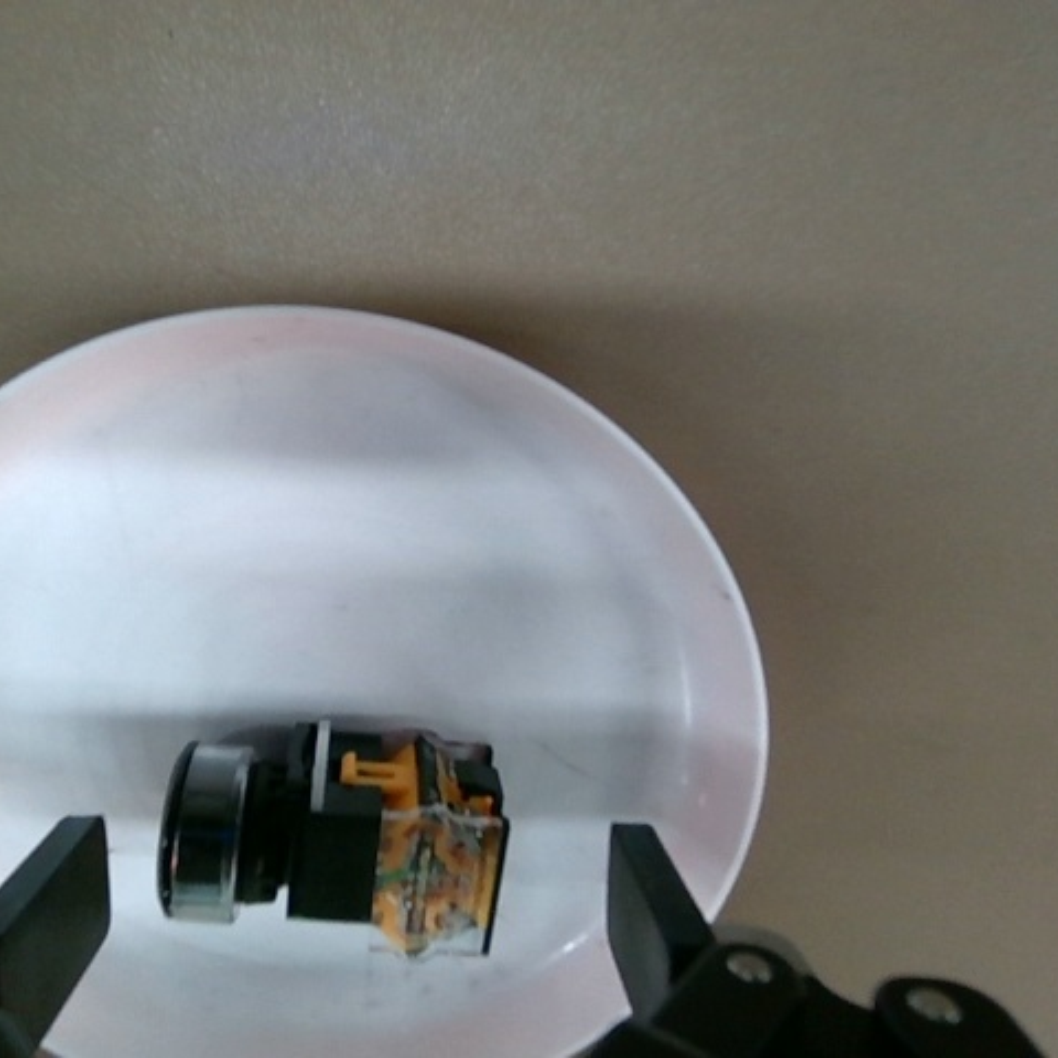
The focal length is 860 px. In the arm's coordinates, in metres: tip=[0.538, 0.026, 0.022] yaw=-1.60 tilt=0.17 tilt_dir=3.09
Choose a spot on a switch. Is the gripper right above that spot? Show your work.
Switch: at (340, 849)
Where the gripper would land: (366, 843)
Error right in the image ≈ -0.005 m
Error up in the image ≈ -0.001 m
Image right, in the arm's axes = (cos(yaw), sin(yaw)) = (cos(-1.60), sin(-1.60)) = (-0.029, -1.000)
Image up, in the arm's axes = (-sin(yaw), cos(yaw)) = (1.000, -0.029)
Move = error right × image right + error up × image up = -0.005 × (-0.029, -1.000) + (-0.001) × (1.000, -0.029) = (-0.001, 0.005) m
Target = tip + move = (0.538, 0.026) + (-0.001, 0.005) = (0.537, 0.031) m
Length of the move = √((-0.001)² + 0.005²) = 0.005 m
Lined up (within 0.02 m)? 0.005 < 0.02, so yes
